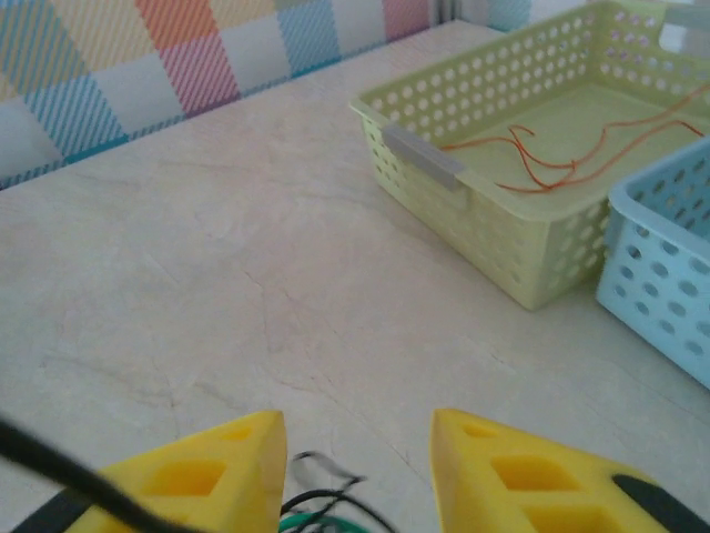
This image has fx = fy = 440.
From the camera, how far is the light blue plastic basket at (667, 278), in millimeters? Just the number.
206

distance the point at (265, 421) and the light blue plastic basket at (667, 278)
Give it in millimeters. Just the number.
209

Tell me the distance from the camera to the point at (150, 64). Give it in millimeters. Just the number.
579

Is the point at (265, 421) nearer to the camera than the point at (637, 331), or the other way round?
point at (265, 421)

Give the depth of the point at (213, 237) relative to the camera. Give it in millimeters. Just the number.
384

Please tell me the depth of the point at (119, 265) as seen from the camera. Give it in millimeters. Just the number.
378

